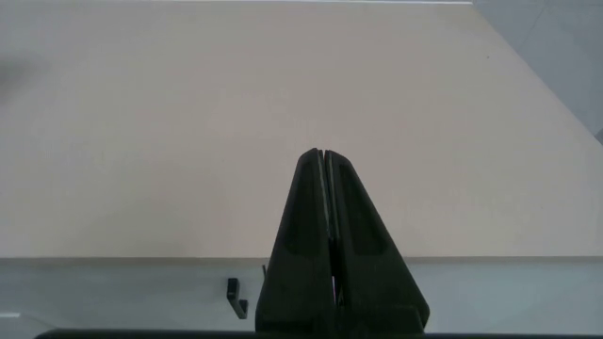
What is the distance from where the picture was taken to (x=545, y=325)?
15.90 inches

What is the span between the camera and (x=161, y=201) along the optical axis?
0.992ft

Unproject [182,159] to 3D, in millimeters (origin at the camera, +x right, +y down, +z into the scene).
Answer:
(-128, -10, 334)

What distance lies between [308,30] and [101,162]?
36.8 cm

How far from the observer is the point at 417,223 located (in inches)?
11.51

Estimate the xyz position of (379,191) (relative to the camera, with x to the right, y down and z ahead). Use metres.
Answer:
(0.081, 0.023, 0.312)

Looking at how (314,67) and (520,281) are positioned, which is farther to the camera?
(314,67)

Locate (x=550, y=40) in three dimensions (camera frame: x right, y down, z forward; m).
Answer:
(0.605, -0.308, 0.734)

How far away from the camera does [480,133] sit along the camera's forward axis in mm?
362

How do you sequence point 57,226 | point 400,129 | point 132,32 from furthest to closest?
point 132,32 > point 400,129 > point 57,226

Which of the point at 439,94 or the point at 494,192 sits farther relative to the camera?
the point at 439,94

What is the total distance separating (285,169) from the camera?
328mm

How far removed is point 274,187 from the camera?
12.38 inches

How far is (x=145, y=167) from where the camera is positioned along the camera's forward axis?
32.7 centimetres

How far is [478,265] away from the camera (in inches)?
11.24

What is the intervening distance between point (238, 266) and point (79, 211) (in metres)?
0.163

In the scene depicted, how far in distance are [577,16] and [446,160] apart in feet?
2.188

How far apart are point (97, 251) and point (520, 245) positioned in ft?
1.256

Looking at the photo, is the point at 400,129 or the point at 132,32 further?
the point at 132,32

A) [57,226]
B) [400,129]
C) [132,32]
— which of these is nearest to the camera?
[57,226]

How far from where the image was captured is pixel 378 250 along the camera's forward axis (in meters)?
0.074

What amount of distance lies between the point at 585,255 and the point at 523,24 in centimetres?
64.7

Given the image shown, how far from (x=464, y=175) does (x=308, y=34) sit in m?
0.331
